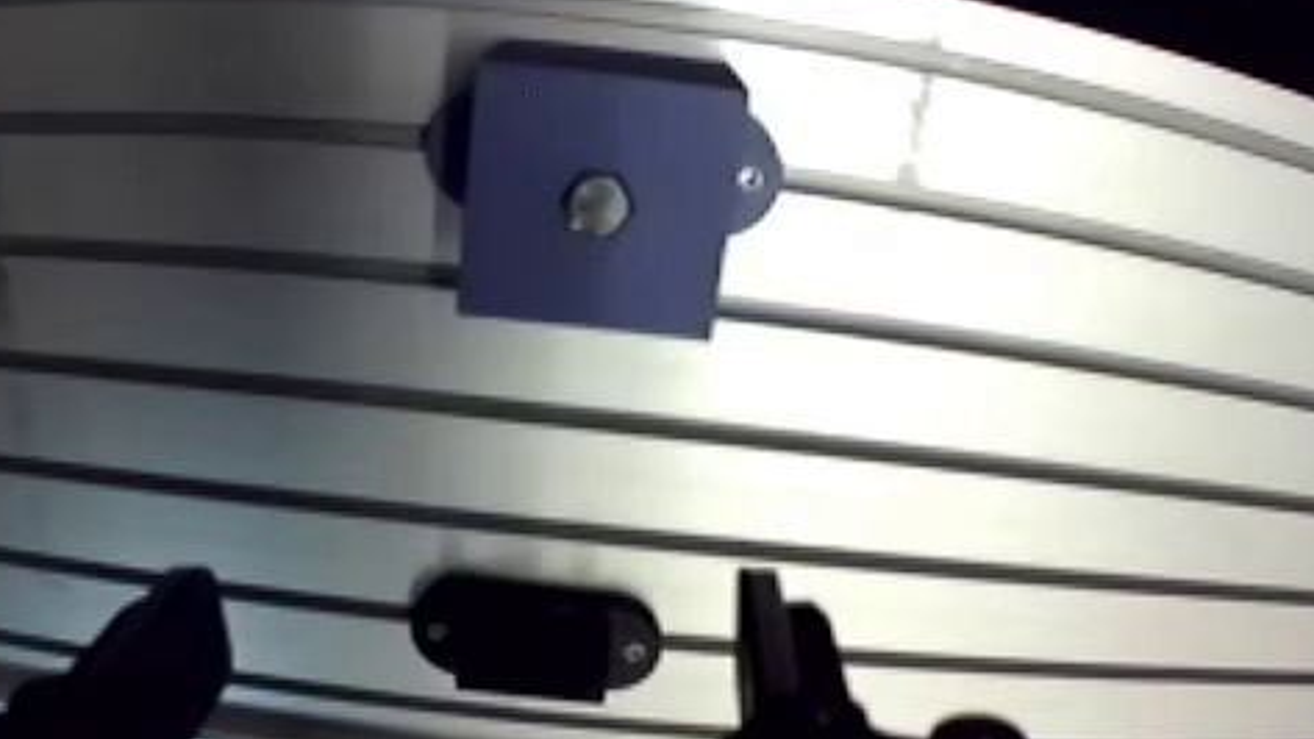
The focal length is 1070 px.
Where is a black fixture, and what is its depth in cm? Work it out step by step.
Position in the image: (537, 634)
Edge pixels: (410, 622), (661, 653)
Size in the image = √((661 − 410)² + (653 − 622)²) = 253 px
Physical size ≈ 10.5 cm
Depth = focal length × physical size ÷ size in the image = 1070 × 10.5 ÷ 253 = 44.4 cm
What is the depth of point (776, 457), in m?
0.41
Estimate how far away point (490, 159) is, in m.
0.28
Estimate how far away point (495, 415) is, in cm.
39.9
